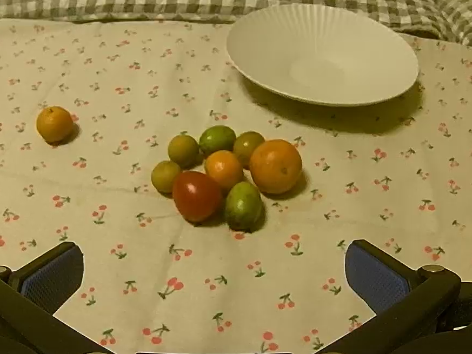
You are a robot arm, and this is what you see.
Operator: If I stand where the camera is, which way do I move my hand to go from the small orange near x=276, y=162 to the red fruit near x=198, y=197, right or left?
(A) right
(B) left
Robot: (B)
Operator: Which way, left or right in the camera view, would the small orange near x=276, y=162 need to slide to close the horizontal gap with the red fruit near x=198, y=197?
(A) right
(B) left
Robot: (B)
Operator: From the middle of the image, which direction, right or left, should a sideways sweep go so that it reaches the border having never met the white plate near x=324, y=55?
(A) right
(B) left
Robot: (B)
